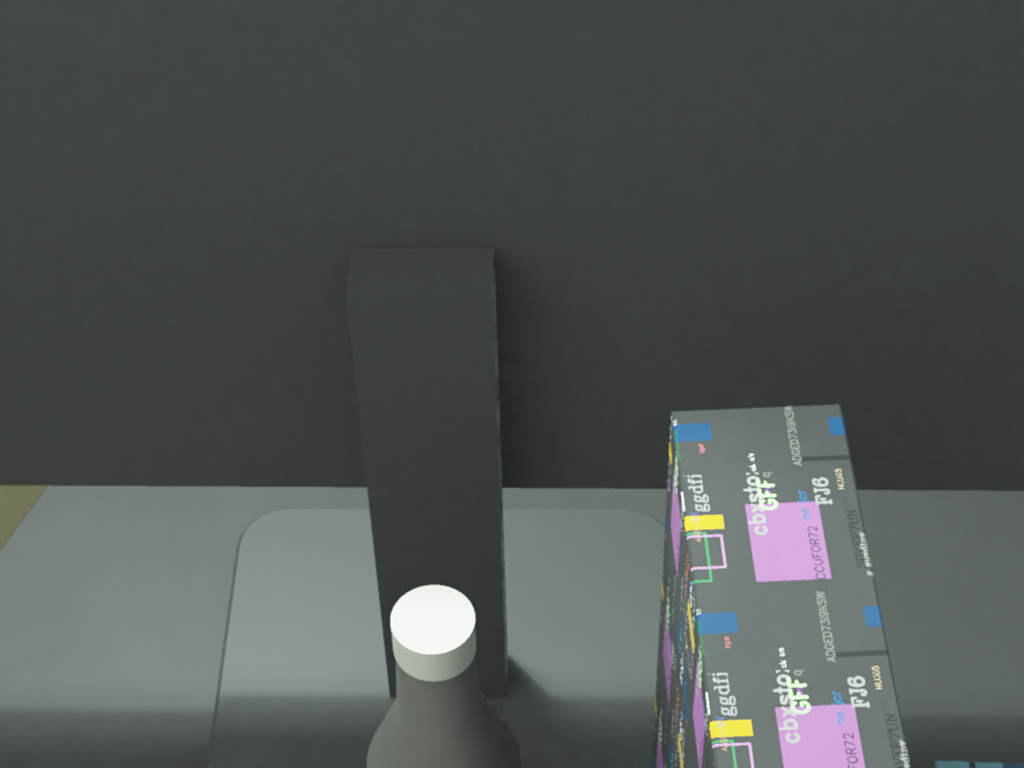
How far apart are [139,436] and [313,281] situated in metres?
0.125

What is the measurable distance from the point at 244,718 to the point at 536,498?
0.195 m

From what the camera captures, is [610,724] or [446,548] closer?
[446,548]

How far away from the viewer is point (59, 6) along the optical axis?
732 millimetres

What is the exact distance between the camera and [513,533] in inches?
41.78

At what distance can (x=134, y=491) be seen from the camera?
43.18 inches

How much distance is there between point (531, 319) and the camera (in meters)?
0.843

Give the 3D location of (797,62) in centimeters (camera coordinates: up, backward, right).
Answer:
(11.3, -74.3, 10.0)

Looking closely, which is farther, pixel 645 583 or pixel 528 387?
pixel 645 583

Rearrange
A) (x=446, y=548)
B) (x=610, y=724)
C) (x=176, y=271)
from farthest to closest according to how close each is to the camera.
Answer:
(x=610, y=724) → (x=446, y=548) → (x=176, y=271)

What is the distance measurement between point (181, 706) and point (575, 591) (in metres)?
0.197

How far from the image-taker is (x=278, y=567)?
3.443 ft

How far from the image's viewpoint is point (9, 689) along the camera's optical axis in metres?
1.016

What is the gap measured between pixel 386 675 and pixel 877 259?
1.094 feet

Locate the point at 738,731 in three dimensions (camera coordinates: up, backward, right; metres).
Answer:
(-0.104, -0.632, 0.068)

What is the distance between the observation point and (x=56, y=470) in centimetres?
91.9

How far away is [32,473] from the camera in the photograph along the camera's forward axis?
92.1cm

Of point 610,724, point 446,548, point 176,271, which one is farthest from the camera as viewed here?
point 610,724

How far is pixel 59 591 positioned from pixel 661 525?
30.2cm

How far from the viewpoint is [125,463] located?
3.001 feet

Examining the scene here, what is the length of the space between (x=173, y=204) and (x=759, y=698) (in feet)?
1.002

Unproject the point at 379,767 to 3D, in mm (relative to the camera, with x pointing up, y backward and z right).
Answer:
(-147, -810, -51)
